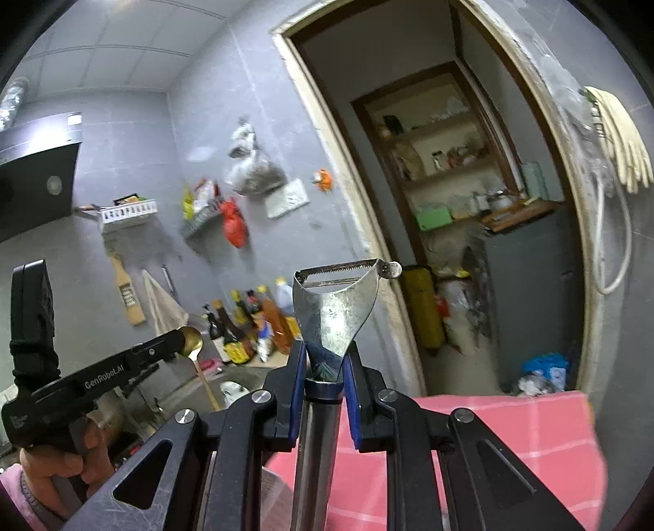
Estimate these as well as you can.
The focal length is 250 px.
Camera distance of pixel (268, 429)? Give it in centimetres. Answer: Approx. 6.8 cm
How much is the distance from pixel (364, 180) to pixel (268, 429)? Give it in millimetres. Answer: Approx. 807 mm
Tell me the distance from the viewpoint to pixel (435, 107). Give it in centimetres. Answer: Approx. 142.9 cm
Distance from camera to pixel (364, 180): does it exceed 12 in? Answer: Yes
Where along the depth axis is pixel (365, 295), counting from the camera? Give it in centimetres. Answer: Approx. 11.7 cm
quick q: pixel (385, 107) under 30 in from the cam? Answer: No
